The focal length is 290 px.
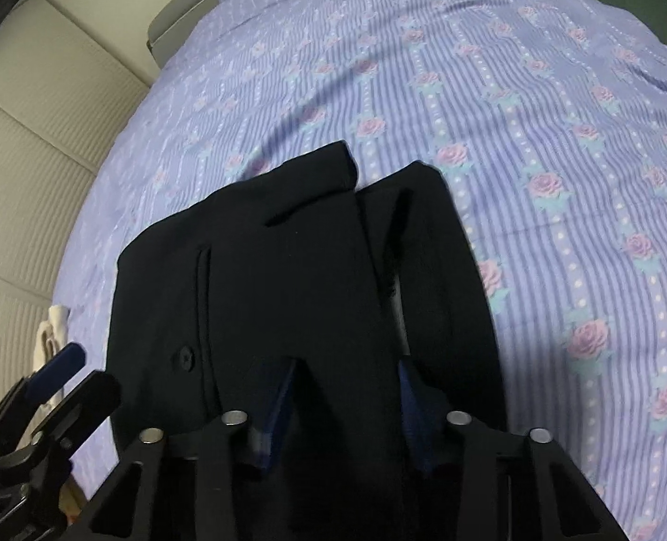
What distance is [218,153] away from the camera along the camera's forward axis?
0.28m

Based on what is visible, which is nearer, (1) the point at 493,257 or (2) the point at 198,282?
(1) the point at 493,257

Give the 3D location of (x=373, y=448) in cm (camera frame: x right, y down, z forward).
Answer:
(1.6, 7.5, 10.4)

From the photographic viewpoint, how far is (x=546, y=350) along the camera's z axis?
0.337 feet

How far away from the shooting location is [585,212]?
0.11 meters

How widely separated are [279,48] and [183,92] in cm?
28.8

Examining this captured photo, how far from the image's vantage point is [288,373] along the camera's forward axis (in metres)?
0.11

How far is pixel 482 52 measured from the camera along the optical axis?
0.18 meters

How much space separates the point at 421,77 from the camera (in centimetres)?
19.4

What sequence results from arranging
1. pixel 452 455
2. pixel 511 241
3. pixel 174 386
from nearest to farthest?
pixel 452 455
pixel 511 241
pixel 174 386

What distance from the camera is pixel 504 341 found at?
11.3cm

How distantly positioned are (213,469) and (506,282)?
139 millimetres

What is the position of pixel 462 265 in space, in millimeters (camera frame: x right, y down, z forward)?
(63, -3, 132)

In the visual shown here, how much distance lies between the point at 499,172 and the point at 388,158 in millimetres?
72

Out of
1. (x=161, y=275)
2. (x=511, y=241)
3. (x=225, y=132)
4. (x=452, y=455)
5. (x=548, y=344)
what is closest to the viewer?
(x=452, y=455)

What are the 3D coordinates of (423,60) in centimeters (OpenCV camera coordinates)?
(7.9, -19.3, 20.2)

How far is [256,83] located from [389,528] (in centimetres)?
44.3

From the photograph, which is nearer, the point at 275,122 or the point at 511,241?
the point at 511,241

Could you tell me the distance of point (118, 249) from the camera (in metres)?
0.33

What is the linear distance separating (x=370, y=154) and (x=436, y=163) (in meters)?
0.05

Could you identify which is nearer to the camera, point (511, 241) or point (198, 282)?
point (511, 241)

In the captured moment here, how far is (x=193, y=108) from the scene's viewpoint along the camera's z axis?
15.38 inches

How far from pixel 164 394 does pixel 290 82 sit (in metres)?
0.33
